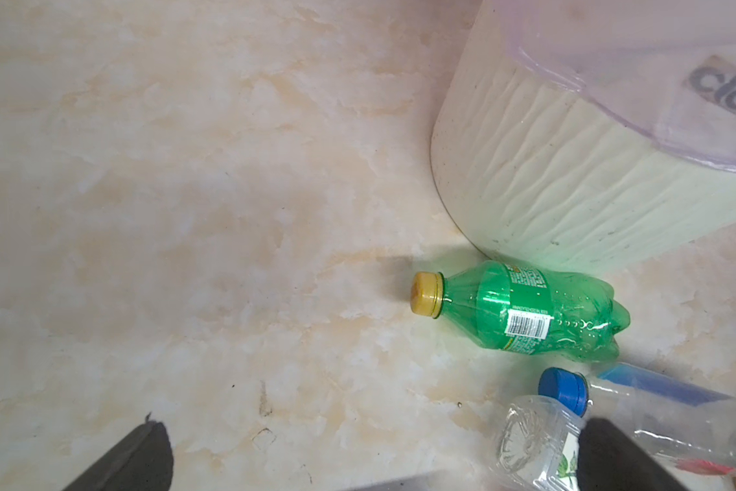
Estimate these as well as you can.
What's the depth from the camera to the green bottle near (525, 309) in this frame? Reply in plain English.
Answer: In camera coordinates, the green bottle near (525, 309) has a depth of 30.7 centimeters.
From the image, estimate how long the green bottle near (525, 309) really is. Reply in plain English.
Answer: The estimated length of the green bottle near (525, 309) is 16.5 centimeters.
